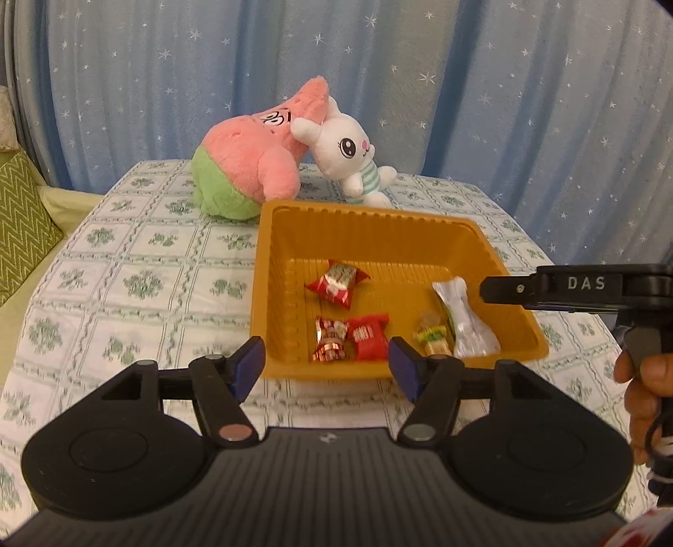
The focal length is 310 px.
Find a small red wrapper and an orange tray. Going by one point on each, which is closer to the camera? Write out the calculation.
Small red wrapper: pixel (337, 282), depth ≈ 31.6 cm
Orange tray: pixel (407, 251), depth ≈ 38.9 cm
Compare the depths: 31.6 < 38.9
Answer: small red wrapper
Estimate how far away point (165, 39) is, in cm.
55.5
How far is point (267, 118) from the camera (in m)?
0.414
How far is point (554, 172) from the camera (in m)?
0.678
